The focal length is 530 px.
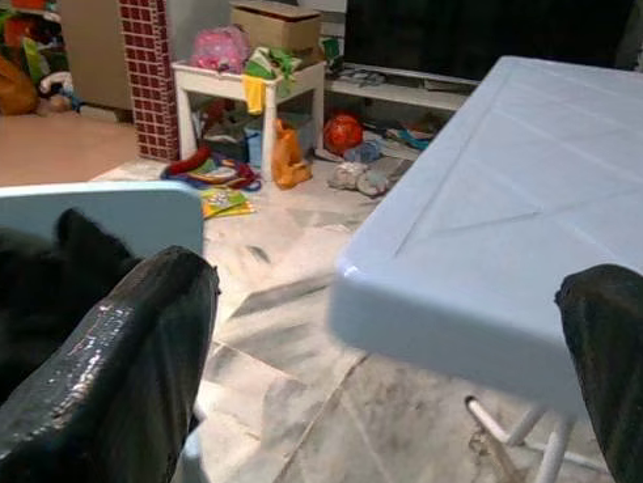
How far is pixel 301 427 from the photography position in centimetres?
108.6

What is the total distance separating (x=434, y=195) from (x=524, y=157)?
0.129m

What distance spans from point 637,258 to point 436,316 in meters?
0.132

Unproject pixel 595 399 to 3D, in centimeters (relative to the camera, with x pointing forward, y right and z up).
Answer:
(8.7, 4.6, -2.7)

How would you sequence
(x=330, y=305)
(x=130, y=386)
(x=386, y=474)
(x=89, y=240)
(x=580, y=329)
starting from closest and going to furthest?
1. (x=130, y=386)
2. (x=580, y=329)
3. (x=330, y=305)
4. (x=89, y=240)
5. (x=386, y=474)

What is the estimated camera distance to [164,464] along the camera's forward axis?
3.01 inches

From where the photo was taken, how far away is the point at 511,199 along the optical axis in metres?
0.345

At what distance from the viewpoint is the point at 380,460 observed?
1.021 meters

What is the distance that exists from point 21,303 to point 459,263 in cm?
31.2

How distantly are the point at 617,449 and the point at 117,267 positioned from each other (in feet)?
1.383

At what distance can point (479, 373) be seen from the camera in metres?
0.241

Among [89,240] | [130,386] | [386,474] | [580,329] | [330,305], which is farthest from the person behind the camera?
[386,474]

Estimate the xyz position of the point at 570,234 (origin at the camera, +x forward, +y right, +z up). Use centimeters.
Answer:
(30.7, 14.5, 0.4)

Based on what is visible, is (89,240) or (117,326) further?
(89,240)

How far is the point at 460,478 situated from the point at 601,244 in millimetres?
830

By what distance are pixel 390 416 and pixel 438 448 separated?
11.7 centimetres

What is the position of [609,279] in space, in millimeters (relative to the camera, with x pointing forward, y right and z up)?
(88, 49, -6)

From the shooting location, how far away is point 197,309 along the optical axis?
88 millimetres

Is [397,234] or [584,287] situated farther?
[397,234]

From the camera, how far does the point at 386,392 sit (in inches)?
46.33

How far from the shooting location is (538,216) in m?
0.325

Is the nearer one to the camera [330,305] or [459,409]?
[330,305]

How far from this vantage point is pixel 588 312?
0.089 metres
